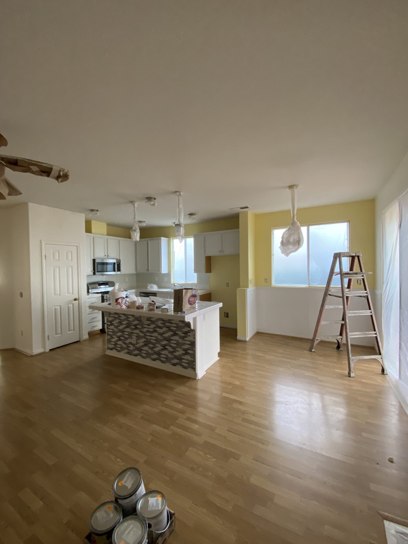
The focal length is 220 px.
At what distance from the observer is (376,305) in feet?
12.0

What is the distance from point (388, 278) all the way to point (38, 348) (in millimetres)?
5601

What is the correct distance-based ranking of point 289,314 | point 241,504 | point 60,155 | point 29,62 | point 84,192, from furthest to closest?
point 289,314 > point 84,192 > point 60,155 > point 241,504 > point 29,62

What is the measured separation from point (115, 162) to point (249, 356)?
3.32m

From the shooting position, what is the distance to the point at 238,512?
1.32m

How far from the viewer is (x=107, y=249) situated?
5.52 meters

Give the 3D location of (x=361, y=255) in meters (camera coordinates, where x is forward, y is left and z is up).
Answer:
(3.60, -2.59, 0.27)

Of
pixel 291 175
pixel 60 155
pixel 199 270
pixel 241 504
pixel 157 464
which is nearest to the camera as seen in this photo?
pixel 241 504

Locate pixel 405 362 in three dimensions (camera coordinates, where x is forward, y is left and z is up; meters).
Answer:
(2.26, -2.08, -0.93)

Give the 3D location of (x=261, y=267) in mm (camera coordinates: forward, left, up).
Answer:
(4805, -1256, 91)

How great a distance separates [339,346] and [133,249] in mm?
5472

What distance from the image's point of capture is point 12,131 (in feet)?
5.59

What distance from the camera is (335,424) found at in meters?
2.04

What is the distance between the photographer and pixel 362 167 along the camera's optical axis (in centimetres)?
247

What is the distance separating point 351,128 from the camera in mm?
1729

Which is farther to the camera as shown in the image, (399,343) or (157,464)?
(399,343)

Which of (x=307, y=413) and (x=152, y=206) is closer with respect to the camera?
(x=307, y=413)

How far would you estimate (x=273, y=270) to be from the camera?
15.5ft

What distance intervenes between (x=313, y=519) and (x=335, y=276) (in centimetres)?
364

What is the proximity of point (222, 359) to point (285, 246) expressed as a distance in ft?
6.77

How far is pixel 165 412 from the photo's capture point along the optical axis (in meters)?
2.25

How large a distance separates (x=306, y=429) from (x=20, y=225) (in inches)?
199
